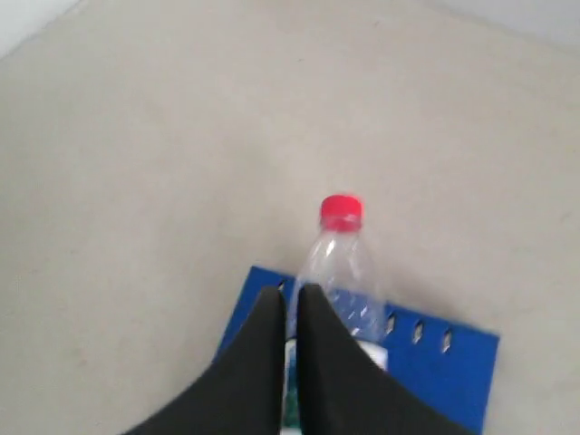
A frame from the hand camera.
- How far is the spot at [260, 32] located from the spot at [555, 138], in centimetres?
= 36.8
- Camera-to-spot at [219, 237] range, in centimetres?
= 42.5
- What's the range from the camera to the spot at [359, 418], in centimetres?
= 6.3
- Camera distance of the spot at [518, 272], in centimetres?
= 32.7
